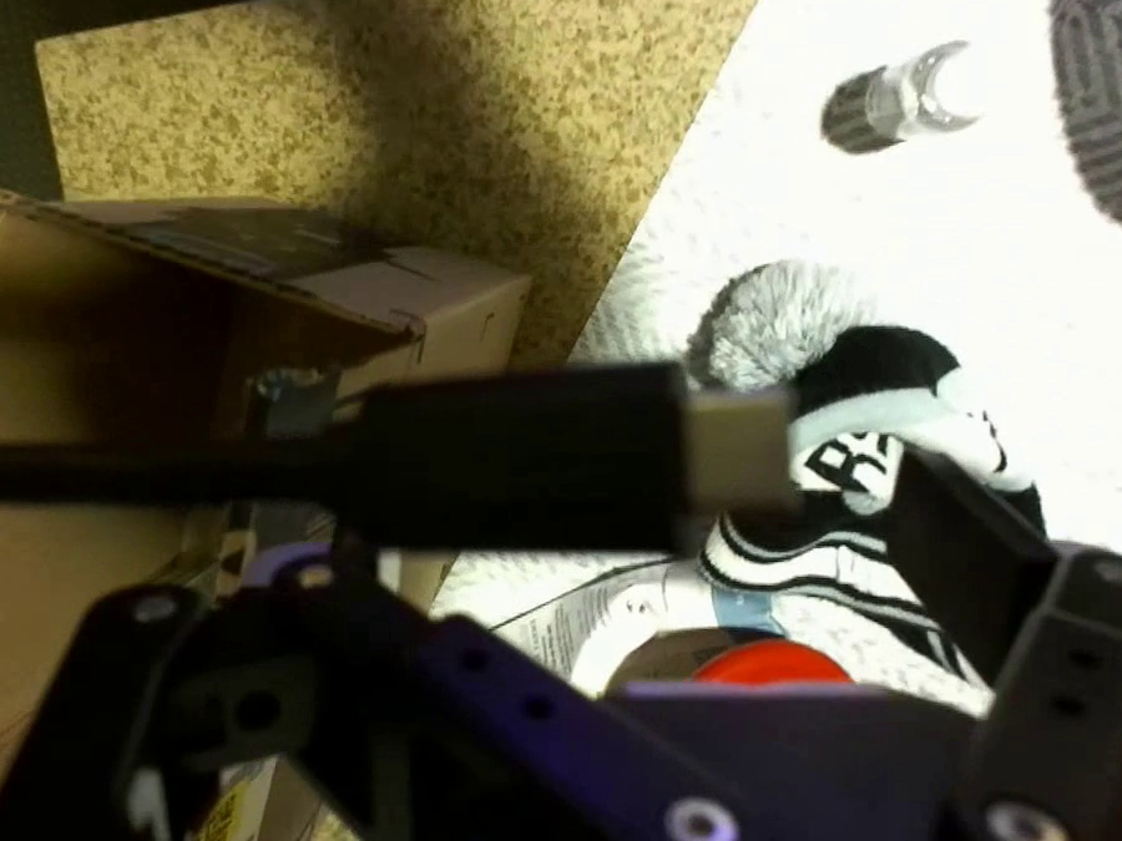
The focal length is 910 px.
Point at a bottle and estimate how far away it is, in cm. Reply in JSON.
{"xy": [925, 91], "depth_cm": 34.0}
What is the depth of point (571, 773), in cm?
7.6
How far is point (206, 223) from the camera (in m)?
0.355
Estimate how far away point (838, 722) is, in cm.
9.3
